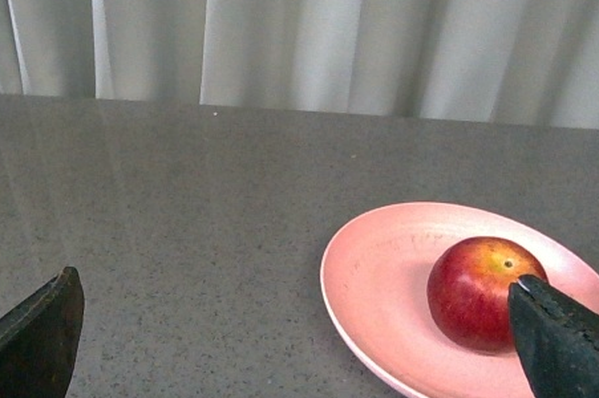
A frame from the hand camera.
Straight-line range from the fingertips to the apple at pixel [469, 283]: 11.8 in.
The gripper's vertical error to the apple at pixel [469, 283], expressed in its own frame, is 6.7 in down.
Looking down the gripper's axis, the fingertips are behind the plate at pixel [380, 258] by 11.5 in.
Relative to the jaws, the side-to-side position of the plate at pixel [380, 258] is 4.5 in right.
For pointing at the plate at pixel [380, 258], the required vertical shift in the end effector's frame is down.
